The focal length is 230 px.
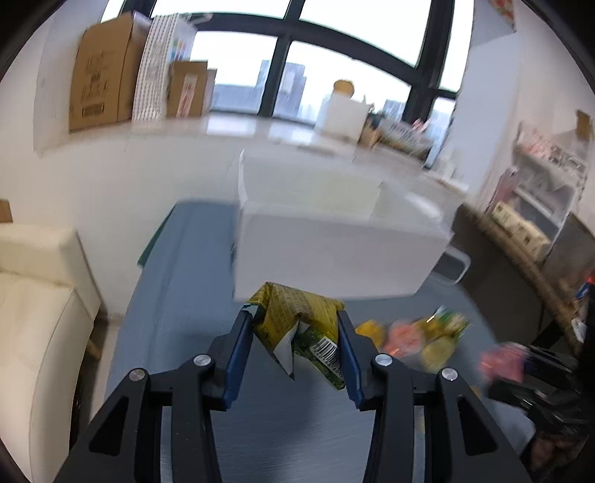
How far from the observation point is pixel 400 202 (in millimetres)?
381

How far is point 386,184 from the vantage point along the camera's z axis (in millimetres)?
416

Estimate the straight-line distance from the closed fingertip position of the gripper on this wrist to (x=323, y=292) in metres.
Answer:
0.152

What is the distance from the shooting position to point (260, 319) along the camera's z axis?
4.30 inches

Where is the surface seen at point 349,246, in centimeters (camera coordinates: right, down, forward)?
(5.8, -1.2, 23.4)

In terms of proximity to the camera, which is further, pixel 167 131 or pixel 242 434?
pixel 167 131

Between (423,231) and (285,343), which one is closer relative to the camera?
(285,343)

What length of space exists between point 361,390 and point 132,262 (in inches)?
27.14

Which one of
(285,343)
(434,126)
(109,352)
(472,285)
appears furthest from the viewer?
(472,285)

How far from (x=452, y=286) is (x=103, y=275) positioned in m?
0.968

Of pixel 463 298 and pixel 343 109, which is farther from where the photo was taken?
pixel 343 109

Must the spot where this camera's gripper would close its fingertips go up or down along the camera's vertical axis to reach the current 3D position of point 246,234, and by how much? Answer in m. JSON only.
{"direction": "up", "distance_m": 0.055}

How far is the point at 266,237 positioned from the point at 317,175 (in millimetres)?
231

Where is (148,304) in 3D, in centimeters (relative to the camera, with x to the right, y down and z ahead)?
(-16.2, 5.3, 21.4)

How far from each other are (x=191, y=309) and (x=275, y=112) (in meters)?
0.962

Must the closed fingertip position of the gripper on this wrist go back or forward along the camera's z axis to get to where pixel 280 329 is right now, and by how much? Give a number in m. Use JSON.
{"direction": "back", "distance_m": 0.031}

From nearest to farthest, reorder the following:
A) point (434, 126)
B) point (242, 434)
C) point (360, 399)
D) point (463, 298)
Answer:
point (360, 399) < point (242, 434) < point (463, 298) < point (434, 126)

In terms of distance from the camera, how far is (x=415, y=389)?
0.062 m

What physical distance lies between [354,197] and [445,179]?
57.2cm

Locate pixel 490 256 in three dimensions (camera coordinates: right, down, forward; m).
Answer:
(1.072, -0.003, 0.900)

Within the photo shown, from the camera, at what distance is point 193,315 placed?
0.732 feet

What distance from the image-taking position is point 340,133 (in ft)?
2.601

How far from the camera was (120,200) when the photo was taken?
0.431 metres

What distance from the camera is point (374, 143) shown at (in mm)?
736

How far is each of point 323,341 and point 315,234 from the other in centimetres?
13.4

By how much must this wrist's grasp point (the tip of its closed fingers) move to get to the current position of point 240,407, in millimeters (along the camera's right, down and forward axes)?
(-45, 93, 31)

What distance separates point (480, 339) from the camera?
0.919 ft
